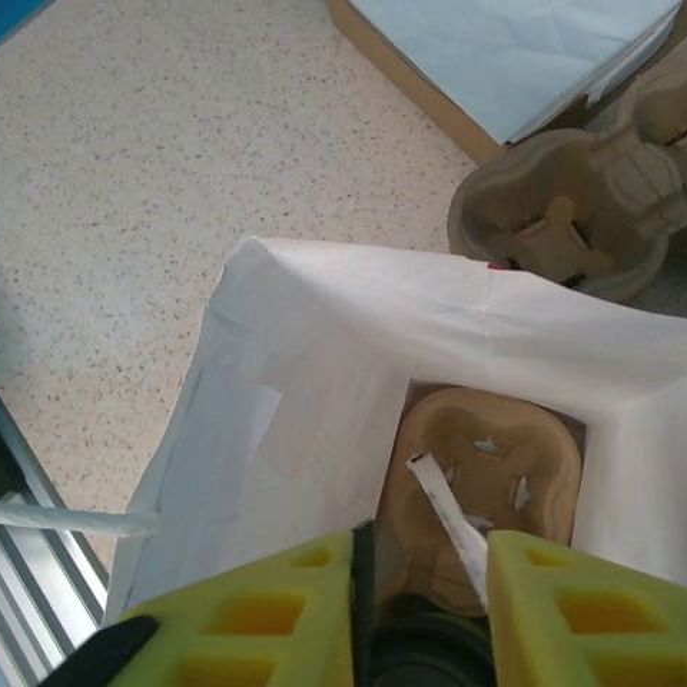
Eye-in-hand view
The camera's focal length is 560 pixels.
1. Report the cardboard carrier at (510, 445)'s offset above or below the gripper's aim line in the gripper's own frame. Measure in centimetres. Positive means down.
13.6
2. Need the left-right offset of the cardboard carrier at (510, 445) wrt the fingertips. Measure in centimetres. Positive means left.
-5.5
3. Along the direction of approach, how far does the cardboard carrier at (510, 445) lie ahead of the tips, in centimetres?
21.9
